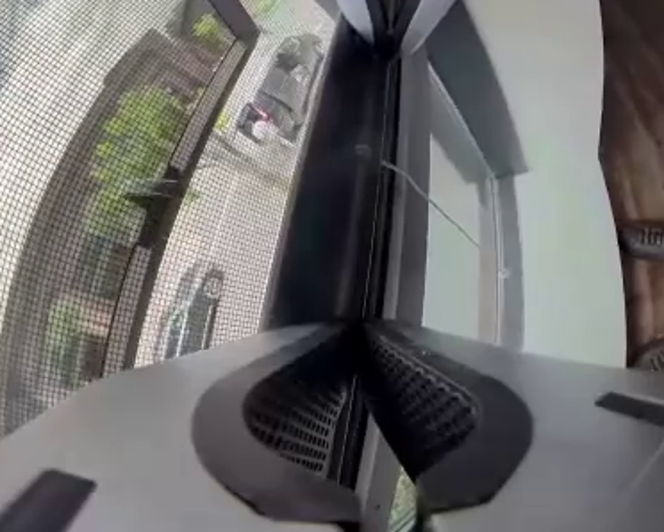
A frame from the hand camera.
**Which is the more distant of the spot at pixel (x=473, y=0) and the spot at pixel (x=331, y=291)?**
Farther: the spot at pixel (x=473, y=0)

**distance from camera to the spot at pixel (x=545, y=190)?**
Depth: 0.73 m.

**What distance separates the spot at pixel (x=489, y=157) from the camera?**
About 0.74 m from the camera.

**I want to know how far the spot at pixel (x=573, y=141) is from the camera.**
0.57 m.

